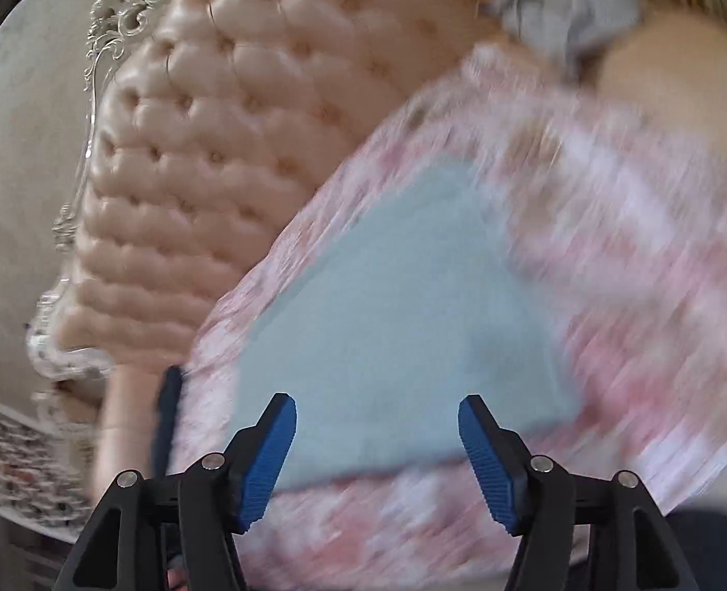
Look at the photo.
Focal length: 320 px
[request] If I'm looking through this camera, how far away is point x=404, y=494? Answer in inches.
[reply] about 6.9 inches
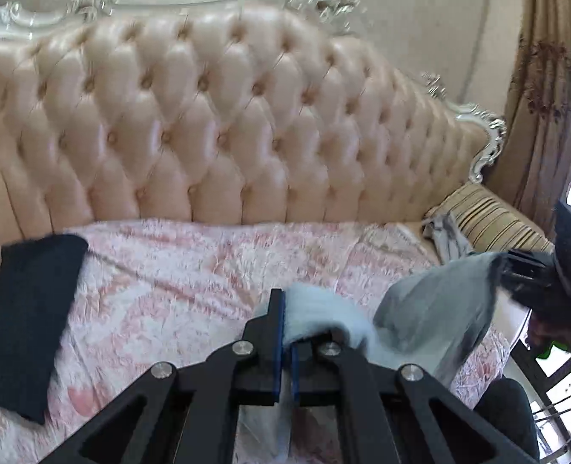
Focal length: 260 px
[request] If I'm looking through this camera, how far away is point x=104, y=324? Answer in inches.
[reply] about 11.4 inches
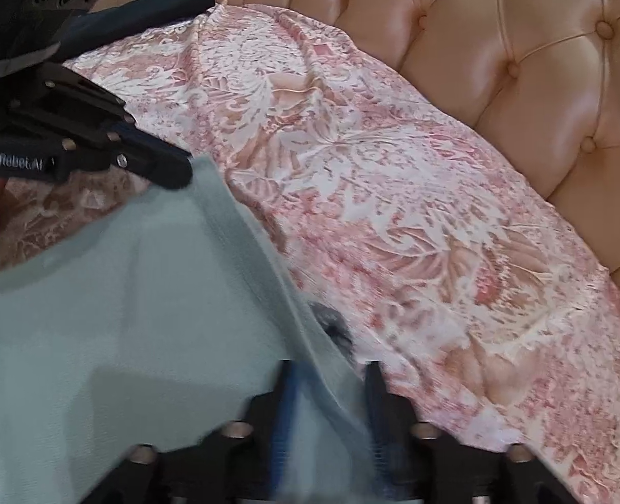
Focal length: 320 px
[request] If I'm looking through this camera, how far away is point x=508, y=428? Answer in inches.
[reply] about 4.6 inches
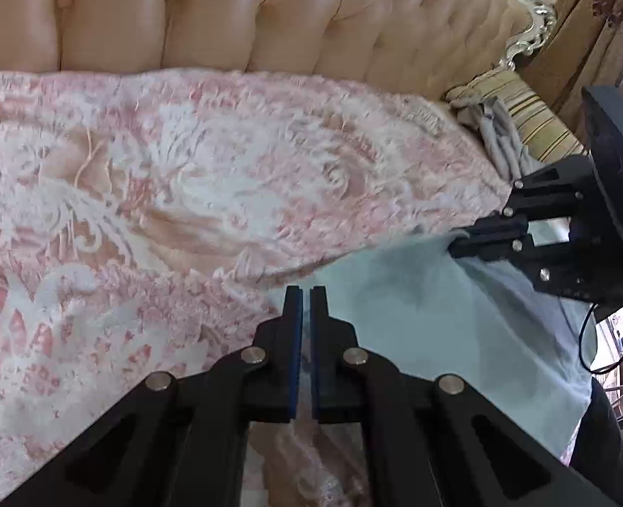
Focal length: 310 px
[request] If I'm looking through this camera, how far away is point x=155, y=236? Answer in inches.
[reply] about 6.1 inches
